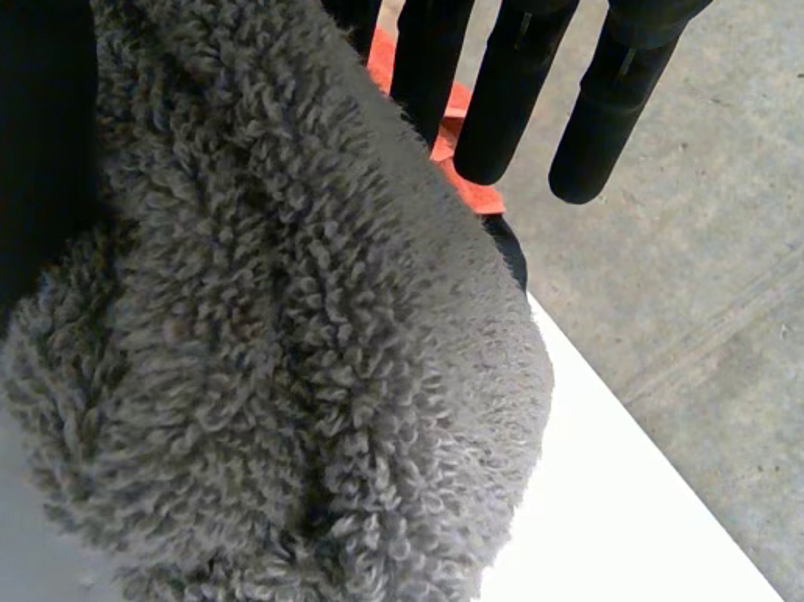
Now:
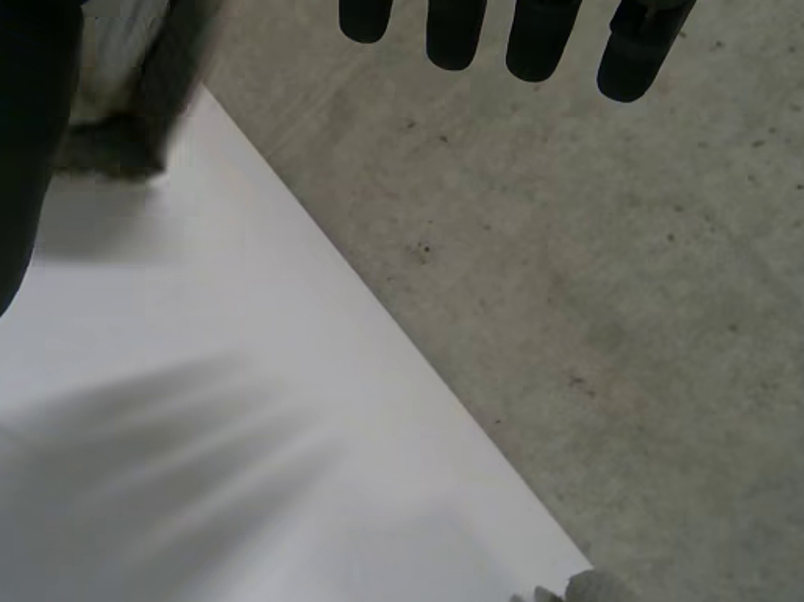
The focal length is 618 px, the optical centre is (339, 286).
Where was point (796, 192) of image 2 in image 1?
out of view
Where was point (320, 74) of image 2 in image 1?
[707, 310]
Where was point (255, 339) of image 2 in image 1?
out of view
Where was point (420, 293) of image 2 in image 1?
out of view
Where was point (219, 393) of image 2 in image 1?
out of view
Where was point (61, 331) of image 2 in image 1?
out of view
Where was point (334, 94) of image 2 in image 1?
[729, 337]
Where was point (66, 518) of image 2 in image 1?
out of view
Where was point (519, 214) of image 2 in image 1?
out of view
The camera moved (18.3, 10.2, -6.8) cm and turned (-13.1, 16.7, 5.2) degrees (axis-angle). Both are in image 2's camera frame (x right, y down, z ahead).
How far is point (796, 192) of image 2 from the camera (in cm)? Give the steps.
Same point in image 1: out of view, so can't triangulate
Depth by eye ≈ 54.0 cm
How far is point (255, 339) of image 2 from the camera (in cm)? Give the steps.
Same point in image 1: out of view, so can't triangulate
Depth by eye ≈ 39.4 cm
